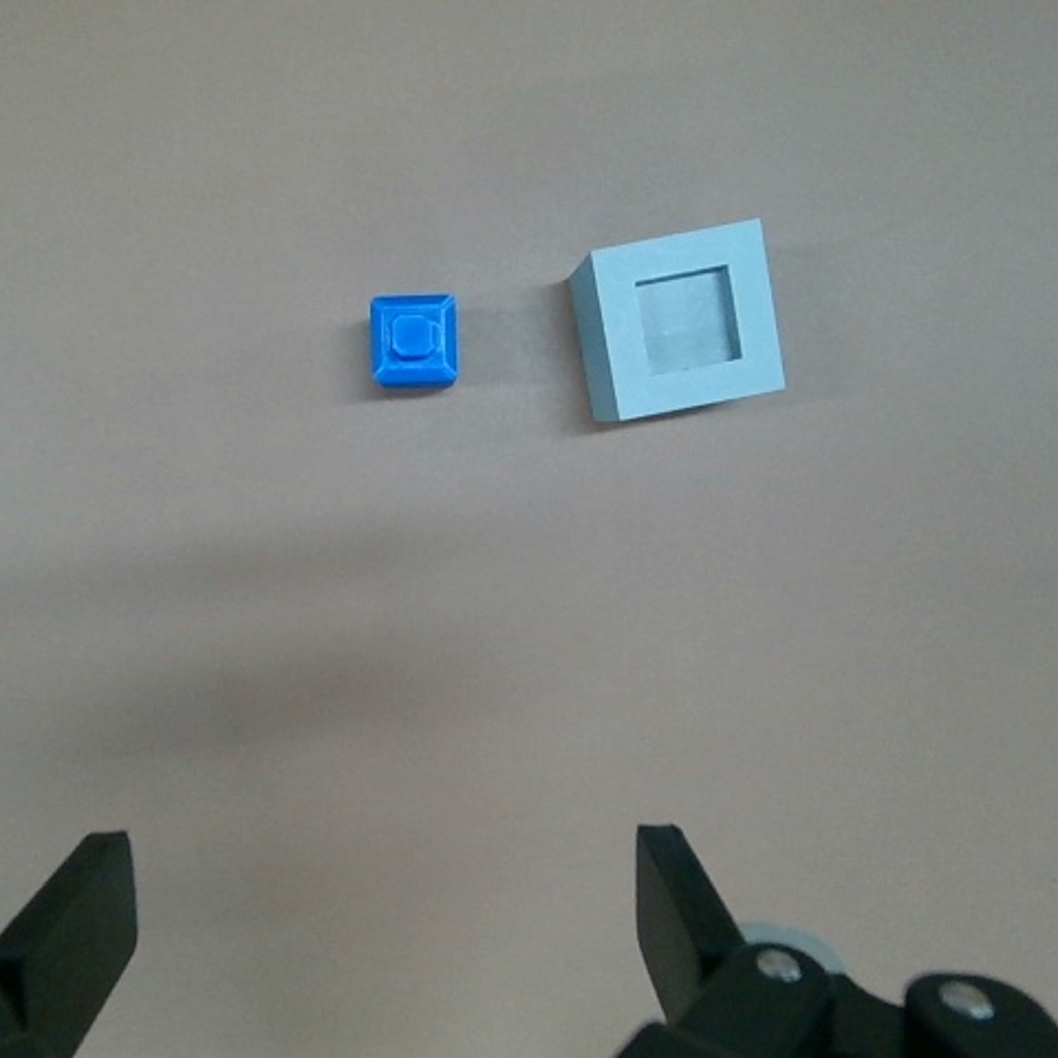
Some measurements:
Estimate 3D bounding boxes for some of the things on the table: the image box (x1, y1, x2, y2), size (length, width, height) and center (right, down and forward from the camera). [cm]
small blue block: [569, 220, 785, 421]; [9.8, 8.9, 7.4]; [7.6, -11.2, 49.1] cm

